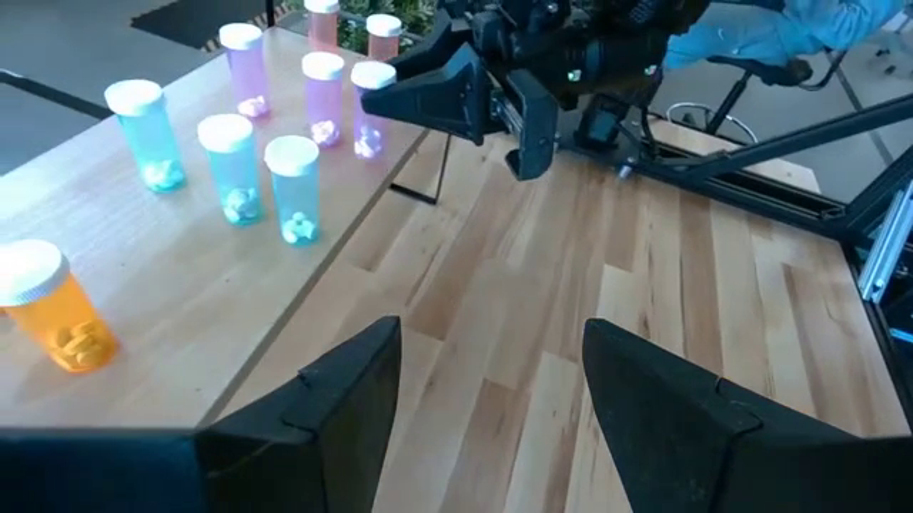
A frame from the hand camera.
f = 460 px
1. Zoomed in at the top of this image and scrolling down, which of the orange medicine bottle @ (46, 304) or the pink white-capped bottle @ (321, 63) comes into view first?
the pink white-capped bottle
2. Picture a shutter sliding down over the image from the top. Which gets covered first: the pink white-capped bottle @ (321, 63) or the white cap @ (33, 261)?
the pink white-capped bottle
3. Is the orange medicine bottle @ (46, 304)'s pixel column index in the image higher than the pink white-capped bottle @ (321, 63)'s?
no
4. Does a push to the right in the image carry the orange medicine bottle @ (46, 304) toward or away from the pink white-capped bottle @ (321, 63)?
toward
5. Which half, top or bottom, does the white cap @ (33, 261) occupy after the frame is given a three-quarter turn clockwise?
bottom
